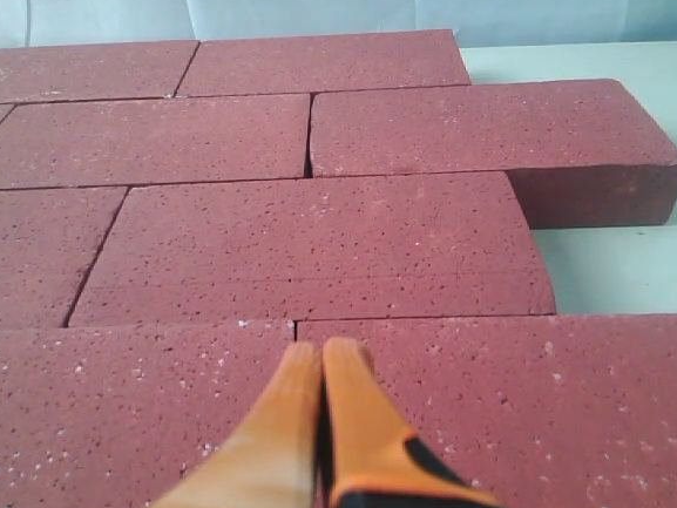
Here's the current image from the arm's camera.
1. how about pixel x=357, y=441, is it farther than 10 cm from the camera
no
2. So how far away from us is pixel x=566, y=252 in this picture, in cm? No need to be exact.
Close to 38 cm.
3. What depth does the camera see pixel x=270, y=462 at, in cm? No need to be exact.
Roughly 7 cm from the viewpoint.
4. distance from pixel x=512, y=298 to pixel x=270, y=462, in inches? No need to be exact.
Around 9 in, point to point.
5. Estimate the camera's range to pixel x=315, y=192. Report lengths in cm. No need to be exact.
Somewhere near 35 cm.
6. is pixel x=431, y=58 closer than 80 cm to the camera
yes
